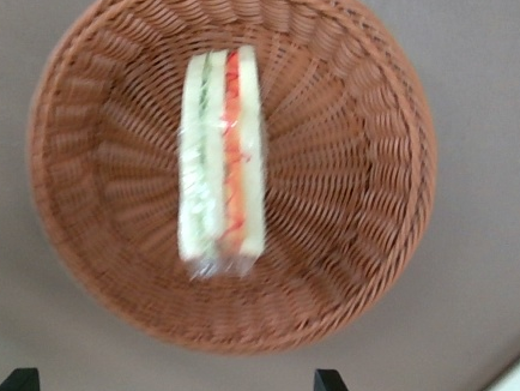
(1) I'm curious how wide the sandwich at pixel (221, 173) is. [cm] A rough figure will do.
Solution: Around 5 centimeters
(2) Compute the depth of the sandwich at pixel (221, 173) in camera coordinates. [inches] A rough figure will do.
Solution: Around 11 inches
